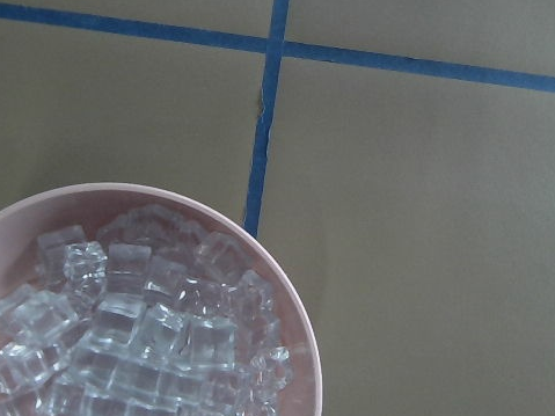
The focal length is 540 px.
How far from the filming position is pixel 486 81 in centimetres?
34.4

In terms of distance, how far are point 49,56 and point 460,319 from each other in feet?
1.051

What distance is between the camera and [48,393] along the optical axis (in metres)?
0.308

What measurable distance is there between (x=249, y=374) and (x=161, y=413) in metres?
0.051

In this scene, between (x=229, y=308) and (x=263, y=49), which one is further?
(x=263, y=49)

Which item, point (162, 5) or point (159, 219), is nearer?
point (159, 219)

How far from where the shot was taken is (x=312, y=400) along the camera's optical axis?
277mm

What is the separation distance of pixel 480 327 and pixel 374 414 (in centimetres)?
9.0

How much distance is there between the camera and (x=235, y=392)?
310 millimetres

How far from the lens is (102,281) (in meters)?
0.303

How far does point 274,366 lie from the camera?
31.4cm

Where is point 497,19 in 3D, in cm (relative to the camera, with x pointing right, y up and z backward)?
(14.5, 12.5, -34.1)

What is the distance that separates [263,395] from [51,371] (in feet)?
0.384

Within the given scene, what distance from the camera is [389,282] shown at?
35.3cm

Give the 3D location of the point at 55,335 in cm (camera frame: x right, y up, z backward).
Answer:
(-12.1, -6.9, -30.2)

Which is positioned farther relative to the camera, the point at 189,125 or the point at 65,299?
the point at 189,125

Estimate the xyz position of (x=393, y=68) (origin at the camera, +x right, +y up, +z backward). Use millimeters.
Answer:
(76, 91, -345)

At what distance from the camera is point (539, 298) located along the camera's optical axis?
352 millimetres

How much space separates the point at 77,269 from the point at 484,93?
0.896 ft

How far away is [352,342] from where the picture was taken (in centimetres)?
35.6

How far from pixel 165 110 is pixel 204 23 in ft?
0.205
